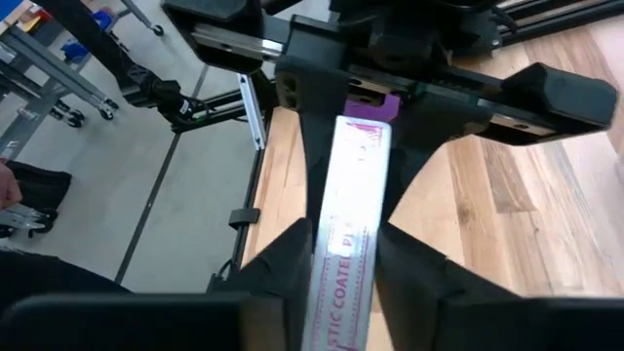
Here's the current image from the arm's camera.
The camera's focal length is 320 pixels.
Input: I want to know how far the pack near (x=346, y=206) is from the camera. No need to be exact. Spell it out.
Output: One hundred one millimetres
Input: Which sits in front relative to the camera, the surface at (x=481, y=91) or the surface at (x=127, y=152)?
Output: The surface at (x=481, y=91)
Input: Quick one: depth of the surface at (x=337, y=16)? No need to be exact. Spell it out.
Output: One hundred thirty-one millimetres
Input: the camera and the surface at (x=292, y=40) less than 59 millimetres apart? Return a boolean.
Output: False
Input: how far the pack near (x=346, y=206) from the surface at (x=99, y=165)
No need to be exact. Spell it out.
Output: Three thousand one hundred eighty-four millimetres
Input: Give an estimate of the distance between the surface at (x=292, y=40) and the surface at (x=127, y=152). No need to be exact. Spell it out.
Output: Two thousand nine hundred thirty-nine millimetres
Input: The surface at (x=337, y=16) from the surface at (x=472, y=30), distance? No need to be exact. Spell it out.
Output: Fifty-two millimetres
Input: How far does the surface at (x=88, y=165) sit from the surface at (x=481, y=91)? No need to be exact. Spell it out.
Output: Three thousand three hundred sixty-two millimetres
